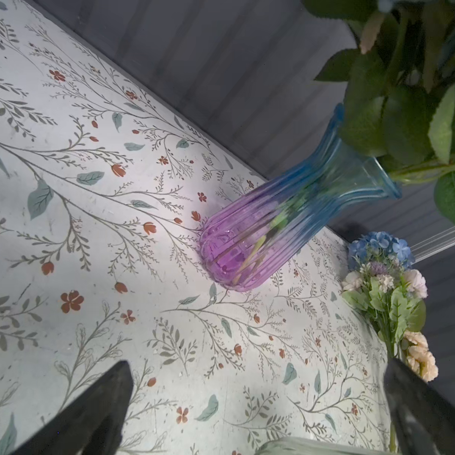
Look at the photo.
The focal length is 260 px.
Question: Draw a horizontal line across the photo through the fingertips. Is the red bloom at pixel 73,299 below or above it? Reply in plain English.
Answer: In the photo, the red bloom at pixel 73,299 is above the fingertips.

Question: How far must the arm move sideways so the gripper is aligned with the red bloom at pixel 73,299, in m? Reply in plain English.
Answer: Centering the tool tip on the red bloom at pixel 73,299 calls for a sideways translation of 0.15 metres left.

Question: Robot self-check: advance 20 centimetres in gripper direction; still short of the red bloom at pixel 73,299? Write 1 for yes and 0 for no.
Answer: 0

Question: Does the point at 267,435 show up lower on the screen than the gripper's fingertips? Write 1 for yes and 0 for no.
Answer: 1.

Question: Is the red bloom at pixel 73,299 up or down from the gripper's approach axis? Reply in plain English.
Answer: In the end effector's frame, pointing straight at the red bloom at pixel 73,299 requires the gripper to move down.

